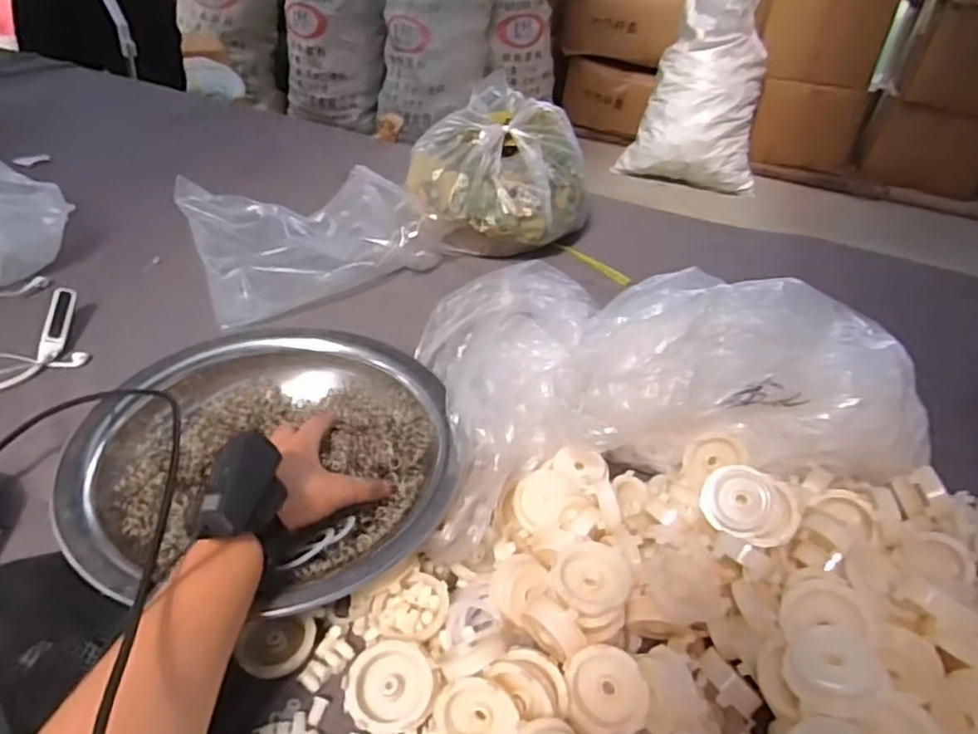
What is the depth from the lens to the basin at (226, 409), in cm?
54.0
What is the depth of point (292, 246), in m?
0.818
